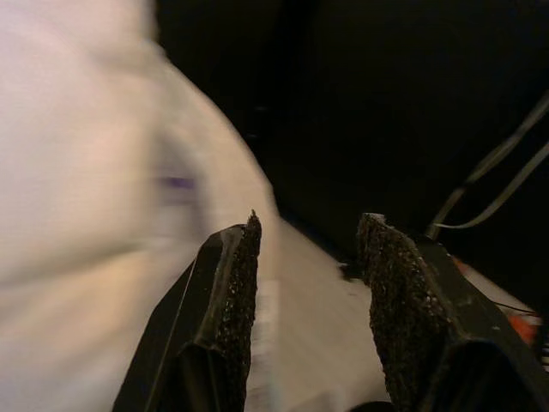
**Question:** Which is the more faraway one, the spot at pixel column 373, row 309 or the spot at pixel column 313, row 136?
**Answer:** I think the spot at pixel column 313, row 136.

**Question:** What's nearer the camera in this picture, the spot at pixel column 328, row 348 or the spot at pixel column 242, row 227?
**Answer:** Looks like the spot at pixel column 242, row 227.

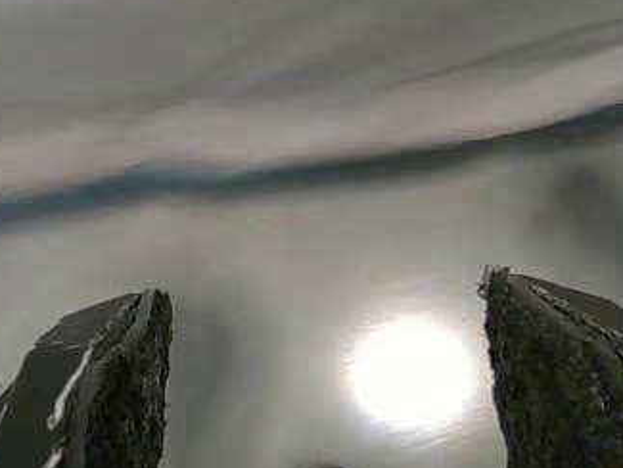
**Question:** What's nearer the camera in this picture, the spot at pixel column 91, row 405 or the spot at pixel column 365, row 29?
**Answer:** Looks like the spot at pixel column 91, row 405.

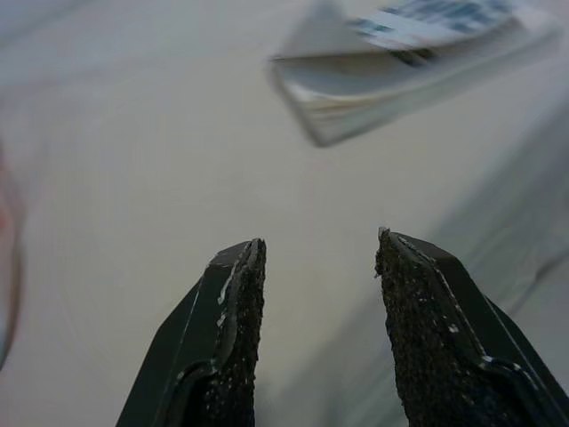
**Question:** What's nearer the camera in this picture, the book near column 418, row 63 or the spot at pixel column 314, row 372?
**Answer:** Looks like the spot at pixel column 314, row 372.

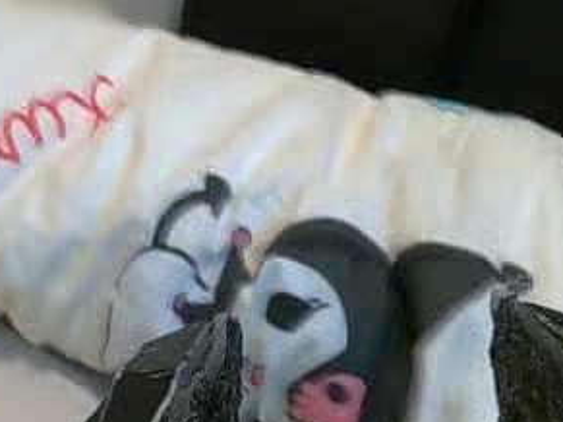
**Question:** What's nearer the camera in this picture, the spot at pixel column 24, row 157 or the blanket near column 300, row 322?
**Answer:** Looks like the blanket near column 300, row 322.

